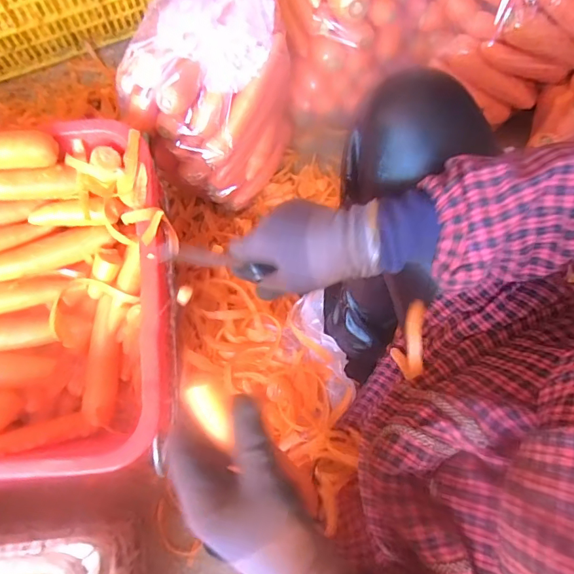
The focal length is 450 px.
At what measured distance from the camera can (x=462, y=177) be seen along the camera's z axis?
35.7 cm

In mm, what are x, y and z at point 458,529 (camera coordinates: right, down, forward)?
(123, 176, 321)

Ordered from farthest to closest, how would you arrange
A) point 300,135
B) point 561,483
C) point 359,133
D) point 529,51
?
point 300,135, point 529,51, point 359,133, point 561,483

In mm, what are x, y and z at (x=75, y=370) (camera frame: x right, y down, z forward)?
(-325, 130, 669)

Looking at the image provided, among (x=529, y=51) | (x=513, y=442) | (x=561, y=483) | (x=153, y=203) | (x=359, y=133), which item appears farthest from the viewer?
(x=529, y=51)

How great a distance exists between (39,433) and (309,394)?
406mm

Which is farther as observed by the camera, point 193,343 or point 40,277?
point 193,343

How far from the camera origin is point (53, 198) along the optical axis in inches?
22.93

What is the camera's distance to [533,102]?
0.796 m

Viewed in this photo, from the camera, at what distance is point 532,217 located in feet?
1.138

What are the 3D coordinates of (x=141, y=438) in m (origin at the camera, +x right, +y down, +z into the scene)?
(-0.159, 0.164, 0.471)

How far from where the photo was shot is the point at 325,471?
0.557 m

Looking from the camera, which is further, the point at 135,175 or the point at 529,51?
the point at 529,51

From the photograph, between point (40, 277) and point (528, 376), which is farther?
point (40, 277)

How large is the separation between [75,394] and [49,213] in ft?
0.909

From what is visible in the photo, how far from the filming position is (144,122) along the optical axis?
61.9 cm

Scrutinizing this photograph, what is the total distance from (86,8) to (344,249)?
0.849 meters

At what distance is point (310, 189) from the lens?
0.879 metres

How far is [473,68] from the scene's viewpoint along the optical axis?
0.737m

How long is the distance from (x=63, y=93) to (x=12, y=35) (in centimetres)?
13.1

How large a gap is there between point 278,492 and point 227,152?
506 mm

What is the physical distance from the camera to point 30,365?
2.006 ft

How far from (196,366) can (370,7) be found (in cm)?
60.4
